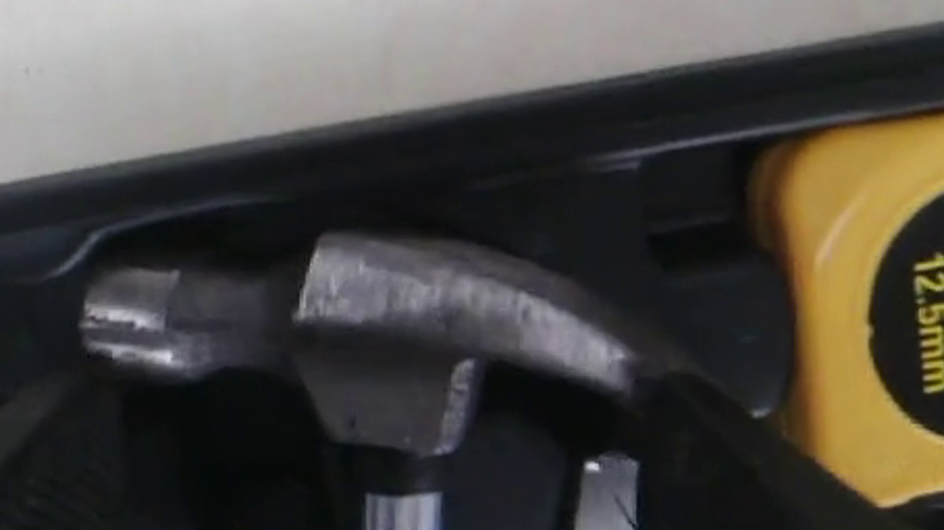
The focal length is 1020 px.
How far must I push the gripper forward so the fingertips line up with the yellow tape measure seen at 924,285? 0.038 metres
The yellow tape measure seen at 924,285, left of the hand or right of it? right
